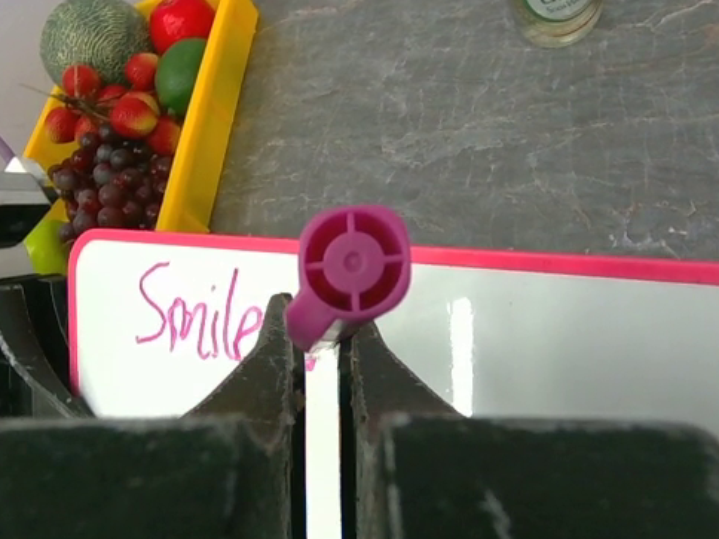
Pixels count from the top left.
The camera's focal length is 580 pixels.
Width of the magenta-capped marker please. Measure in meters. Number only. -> 0.017
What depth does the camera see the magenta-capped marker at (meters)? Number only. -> 0.089
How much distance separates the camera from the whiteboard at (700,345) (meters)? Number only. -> 0.146
